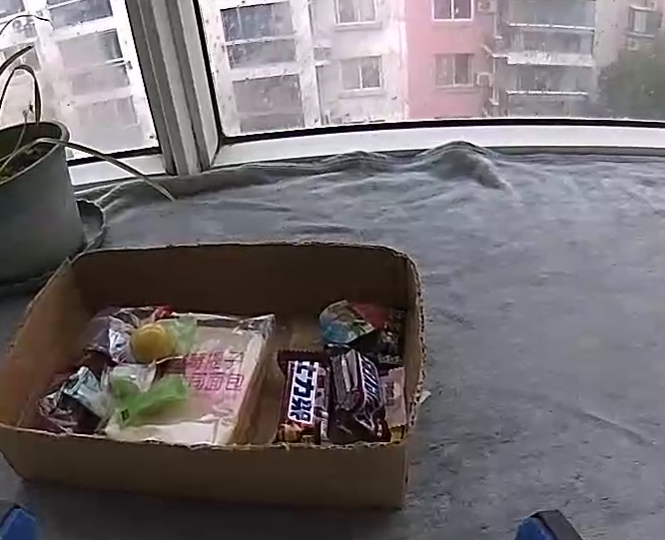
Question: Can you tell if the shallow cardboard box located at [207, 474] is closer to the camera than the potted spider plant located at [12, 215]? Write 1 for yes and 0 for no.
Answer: 1

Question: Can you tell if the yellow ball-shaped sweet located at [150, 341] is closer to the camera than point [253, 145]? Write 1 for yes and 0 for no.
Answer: 1

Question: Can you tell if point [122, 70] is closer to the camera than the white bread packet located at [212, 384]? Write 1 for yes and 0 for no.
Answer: 0

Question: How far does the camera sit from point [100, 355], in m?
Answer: Looks like 0.386 metres.

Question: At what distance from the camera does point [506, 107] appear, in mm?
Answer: Roughly 669 millimetres.

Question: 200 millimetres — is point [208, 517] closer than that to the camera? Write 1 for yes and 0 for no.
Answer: 0

